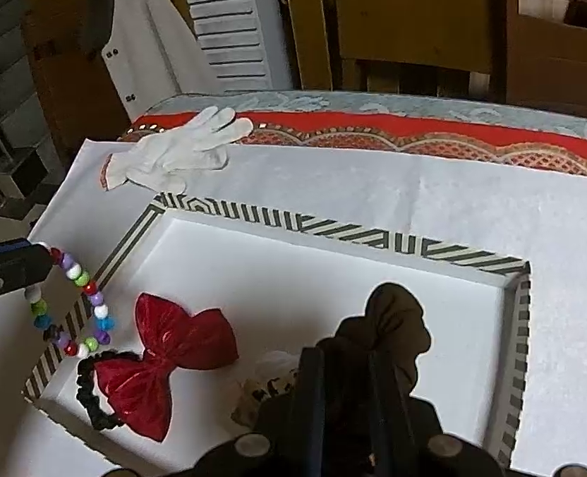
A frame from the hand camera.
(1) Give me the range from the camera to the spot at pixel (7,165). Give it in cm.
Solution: 192.6 cm
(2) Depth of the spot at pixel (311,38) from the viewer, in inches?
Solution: 38.7 in
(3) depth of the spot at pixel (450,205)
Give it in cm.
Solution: 37.8 cm
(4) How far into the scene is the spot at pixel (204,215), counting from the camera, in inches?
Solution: 15.6 in
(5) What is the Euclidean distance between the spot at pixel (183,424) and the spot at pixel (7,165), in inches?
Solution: 89.2 in
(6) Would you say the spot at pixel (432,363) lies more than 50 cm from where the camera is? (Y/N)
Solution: N
